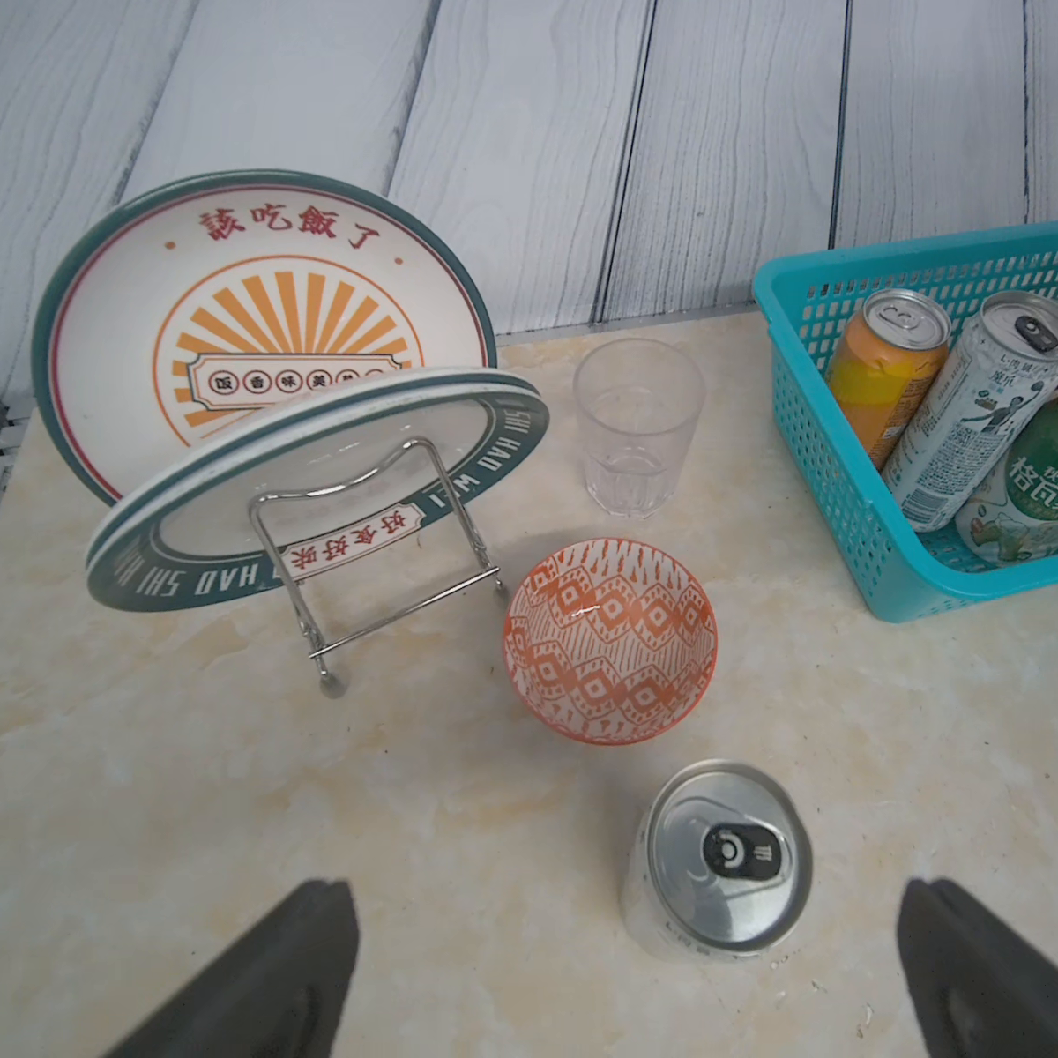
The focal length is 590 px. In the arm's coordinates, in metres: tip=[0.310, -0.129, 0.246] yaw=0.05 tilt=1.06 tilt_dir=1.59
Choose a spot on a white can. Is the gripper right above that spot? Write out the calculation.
White can: pixel (721, 857)
Where the gripper would land: (583, 954)
Error right in the image ≈ 0.040 m
Error up in the image ≈ 0.020 m
Image right, in the arm's axes = (cos(yaw), sin(yaw)) = (cos(0.05), sin(0.05)) = (0.999, 0.050)
Image up, in the arm's axes = (-sin(yaw), cos(yaw)) = (-0.050, 0.999)
Move = error right × image right + error up × image up = 0.040 × (0.999, 0.050) + 0.020 × (-0.050, 0.999) = (0.039, 0.022) m
New position = tip + move = (0.310, -0.129) + (0.039, 0.022) = (0.349, -0.107) m
Length of the move = √(0.039² + 0.022²) = 0.045 m
Lined up (within 0.02 m)? 0.045 ≥ 0.02, so no
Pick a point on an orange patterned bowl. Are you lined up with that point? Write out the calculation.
Orange patterned bowl: pixel (609, 641)
Where the gripper would land: (583, 954)
Error right in the image ≈ 0.013 m
Error up in the image ≈ 0.152 m
Image right, in the arm's axes = (cos(yaw), sin(yaw)) = (cos(0.05), sin(0.05)) = (0.999, 0.050)
Image up, in the arm's axes = (-sin(yaw), cos(yaw)) = (-0.050, 0.999)
Move = error right × image right + error up × image up = 0.013 × (0.999, 0.050) + 0.152 × (-0.050, 0.999) = (0.005, 0.152) m
New position = tip + move = (0.310, -0.129) + (0.005, 0.152) = (0.315, 0.023) m
Length of the move = √(0.005² + 0.152²) = 0.152 m
Lined up (within 0.02 m)? 0.152 ≥ 0.02, so no
